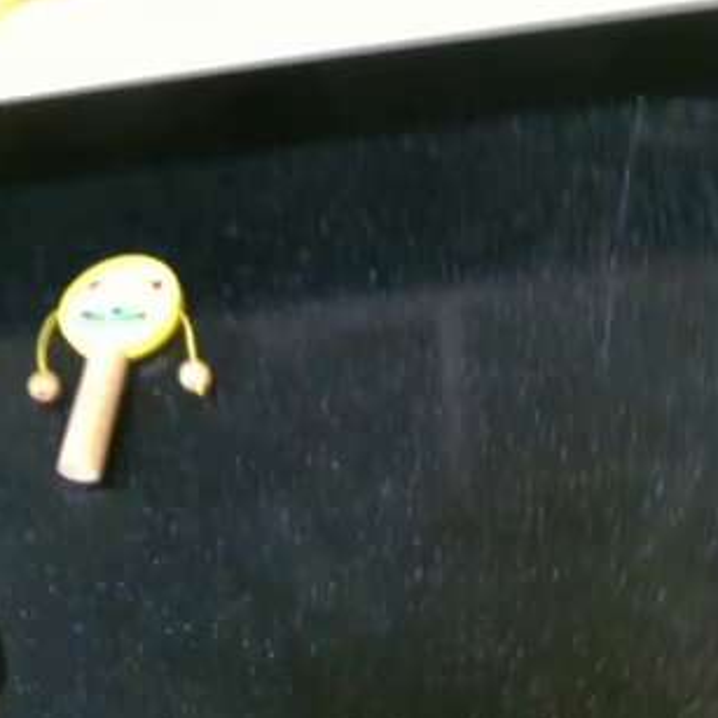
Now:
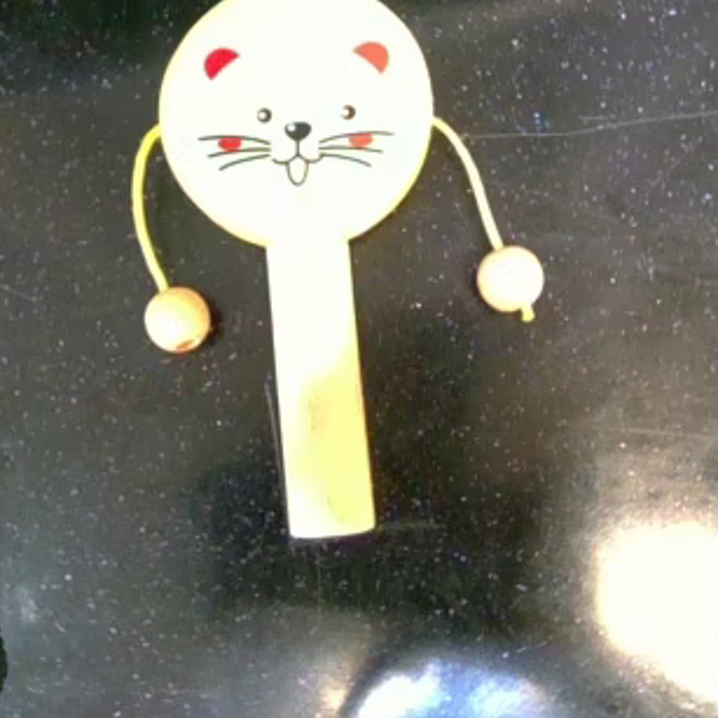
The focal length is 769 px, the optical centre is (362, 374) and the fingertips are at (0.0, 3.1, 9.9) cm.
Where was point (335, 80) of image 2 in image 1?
[139, 292]
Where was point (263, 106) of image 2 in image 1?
[106, 301]
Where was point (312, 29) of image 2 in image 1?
[134, 275]
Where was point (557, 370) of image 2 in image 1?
[215, 422]
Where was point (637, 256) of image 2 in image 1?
[263, 374]
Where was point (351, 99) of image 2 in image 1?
[143, 300]
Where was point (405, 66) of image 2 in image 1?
[167, 289]
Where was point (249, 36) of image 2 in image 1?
[110, 275]
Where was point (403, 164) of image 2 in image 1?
[156, 326]
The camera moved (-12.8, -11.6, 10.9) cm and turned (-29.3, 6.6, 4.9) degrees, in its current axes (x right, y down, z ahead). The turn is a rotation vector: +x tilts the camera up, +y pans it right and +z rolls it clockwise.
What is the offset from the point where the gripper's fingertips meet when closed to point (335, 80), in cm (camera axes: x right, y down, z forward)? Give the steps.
Match in image 1: (139, 292)
Lens distortion: small
With the camera's turn undone = (139, 292) rotated by (29.3, -6.6, -4.9) degrees = (-52, -157)
Disparity in x = -52 - 335 = -387 px
Pixels from centre = -52 - 362 = -414 px
Depth = (focal length · move right - pixels from centre · move ahead) / disparity = (769 · (-12.8) - (-414) · 10.9) / (-387) = (-9843.2 - (-4512.6)) / (-387) = -5330.6 / (-387) = 13.8 cm
Right of the camera = (x - centre x) · depth / focal length = (335 - 362) · 13.8 / 769 = -0.5 cm
Down from the camera = (y - centre y) · depth / focal length = (80 - 374) · 13.8 / 769 = -5.3 cm
From the fingertips = (right, down, depth) - fingertips = (-0.5, -5.3, 13.8) - (0.0, 3.1, 9.9) = (-0.5, -8.4, 3.9) cm
Is that point where the fingertips would close? no
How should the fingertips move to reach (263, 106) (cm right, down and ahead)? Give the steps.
Match in image 1: (106, 301)
Lens distortion: small
With the camera's turn undone = (106, 301) rotated by (29.3, -6.6, -4.9) degrees = (-92, -141)
Disparity in x = -92 - 263 = -355 px
Pixels from centre = -92 - 362 = -454 px
Depth = (focal length · move right - pixels from centre · move ahead) / disparity = (769 · (-12.8) - (-454) · 10.9) / (-355) = (-9843.2 - (-4948.6)) / (-355) = -4894.6 / (-355) = 13.8 cm
Right of the camera = (x - centre x) · depth / focal length = (263 - 362) · 13.8 / 769 = -1.8 cm
Down from the camera = (y - centre y) · depth / focal length = (106 - 374) · 13.8 / 769 = -4.8 cm
From the fingertips = (right, down, depth) - fingertips = (-1.8, -4.8, 13.8) - (0.0, 3.1, 9.9) = (-1.8, -7.9, 3.9) cm
Is that point where the fingertips would close? no
